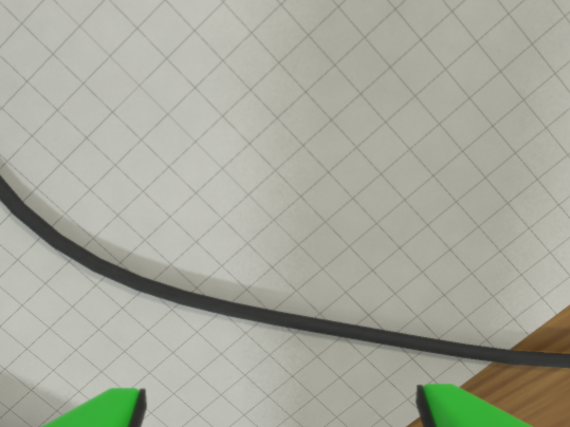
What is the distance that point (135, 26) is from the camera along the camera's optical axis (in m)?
0.164

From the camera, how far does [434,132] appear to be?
173 mm

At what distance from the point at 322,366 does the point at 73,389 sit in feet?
0.240

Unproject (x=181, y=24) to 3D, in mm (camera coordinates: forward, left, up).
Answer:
(164, 25, 46)

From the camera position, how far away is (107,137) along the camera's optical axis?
17.3 centimetres

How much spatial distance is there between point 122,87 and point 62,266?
0.053 m

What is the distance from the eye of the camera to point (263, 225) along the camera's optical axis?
7.14 inches

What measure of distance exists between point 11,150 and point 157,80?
0.042 meters

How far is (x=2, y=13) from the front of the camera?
0.534 feet

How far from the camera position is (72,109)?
0.560 feet

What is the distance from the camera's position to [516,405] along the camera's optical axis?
0.664 ft

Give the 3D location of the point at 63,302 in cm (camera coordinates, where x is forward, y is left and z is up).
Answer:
(18.9, 6.2, -2.5)

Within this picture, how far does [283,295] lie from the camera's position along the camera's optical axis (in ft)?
0.618

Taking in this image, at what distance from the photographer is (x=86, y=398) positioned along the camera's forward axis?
199 millimetres

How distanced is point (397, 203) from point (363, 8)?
0.051 m

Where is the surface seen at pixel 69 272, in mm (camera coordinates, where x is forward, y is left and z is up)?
(186, 59, -16)
